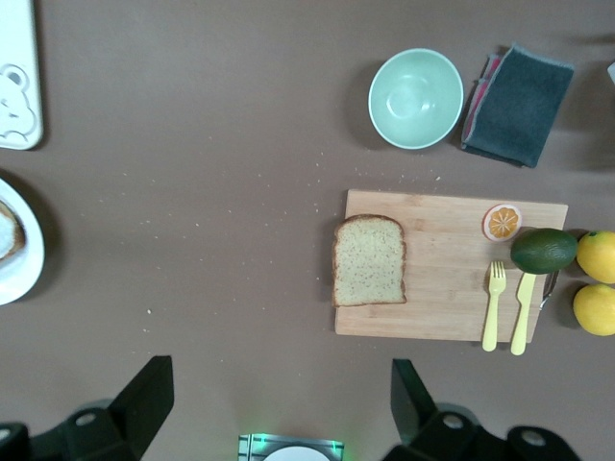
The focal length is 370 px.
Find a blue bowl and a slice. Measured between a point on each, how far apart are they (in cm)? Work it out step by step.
Blue bowl: pixel (415, 103), depth ≈ 50.1 cm
Slice: pixel (368, 245), depth ≈ 54.3 cm
Difference across the image ≈ 20.2 cm
Depth difference = 54.3 - 50.1 = 4.2 cm
Distance = √(difference across the image² + depth difference²) = √(20.2² + 4.2²) = 20.6 cm
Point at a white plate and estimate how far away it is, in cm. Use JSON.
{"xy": [20, 271], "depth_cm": 57.5}
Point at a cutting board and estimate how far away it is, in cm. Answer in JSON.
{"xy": [449, 256], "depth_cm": 56.8}
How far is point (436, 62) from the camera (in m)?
0.46
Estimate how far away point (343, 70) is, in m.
0.51
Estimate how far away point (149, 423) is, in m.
0.13
